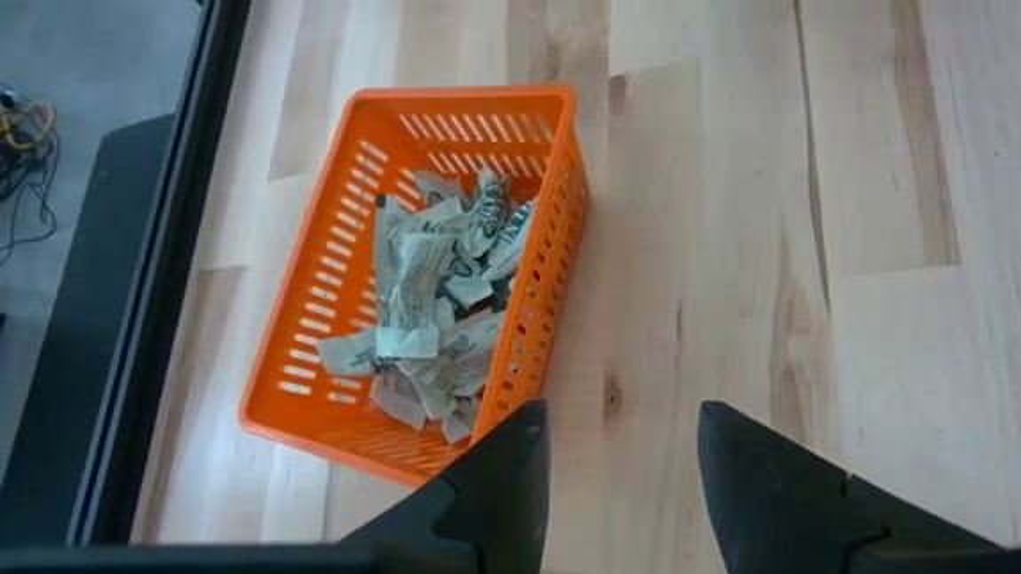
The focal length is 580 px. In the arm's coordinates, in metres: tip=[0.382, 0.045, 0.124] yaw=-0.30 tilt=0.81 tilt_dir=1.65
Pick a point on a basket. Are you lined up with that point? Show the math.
Basket: at (320, 267)
Going straight down, the gripper lands at: (716, 490)
Gap right in the picture ≈ -0.151 m
Gap up in the picture ≈ 0.093 m
Picture right, in the arm's axes = (cos(yaw), sin(yaw)) = (cos(-0.30), sin(-0.30)) = (0.955, -0.296)
Picture up, in the arm's axes = (-sin(yaw), cos(yaw)) = (0.296, 0.955)
Move = gap right × picture right + gap up × picture up = -0.151 × (0.955, -0.296) + 0.093 × (0.296, 0.955) = (-0.117, 0.134) m
Target = tip + move = (0.382, 0.045) + (-0.117, 0.134) = (0.265, 0.179) m
Distance to move = √((-0.117)² + 0.134²) = 0.178 m
Lined up (within 0.02 m)? 0.178 ≥ 0.02, so no
